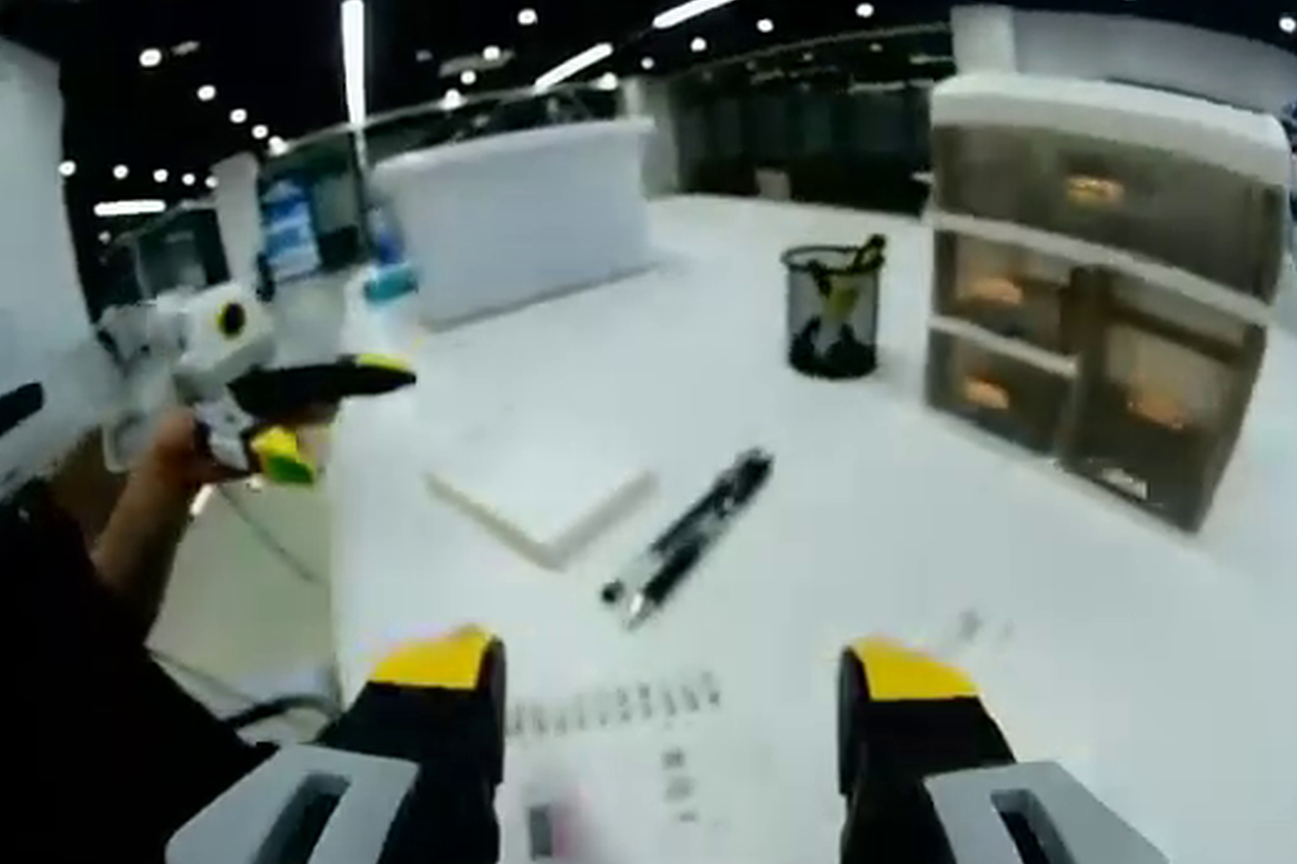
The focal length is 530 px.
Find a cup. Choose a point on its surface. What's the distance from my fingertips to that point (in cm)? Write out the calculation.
Where the fingertips would meet: pixel (723, 616), depth ≈ 12.8 cm
Cup: pixel (830, 309), depth ≈ 40.4 cm
Forward = object depth − fingertip depth = 40.4 − 12.8 = 27.6 cm
Right of the fingertips ≈ 10.9 cm
Down from the fingertips ≈ -12.8 cm
Straight-line distance = √(forward² + right² + down²) = √(27.6² + 10.9² + (-12.8)²) = 32.3 cm
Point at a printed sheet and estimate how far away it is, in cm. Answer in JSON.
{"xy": [648, 793], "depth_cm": 14.3}
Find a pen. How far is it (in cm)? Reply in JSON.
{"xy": [690, 529], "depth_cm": 27.3}
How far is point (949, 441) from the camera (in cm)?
32.3
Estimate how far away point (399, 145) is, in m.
4.885
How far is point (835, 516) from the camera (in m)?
0.277
